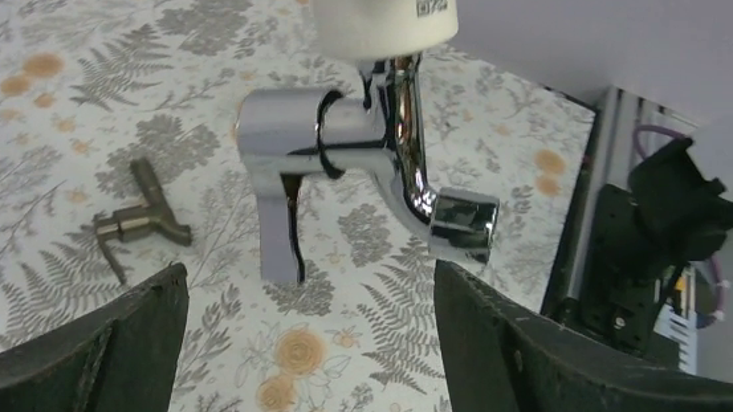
Prompt: Does the white plastic cylinder at <369, 19> lie closer than 13cm to the tips of the claw?
Response: Yep

Prompt: How far the fingers are from the small chrome faucet at <296, 134>? (in centimeters) No need to be exact. Number only.
Response: 4

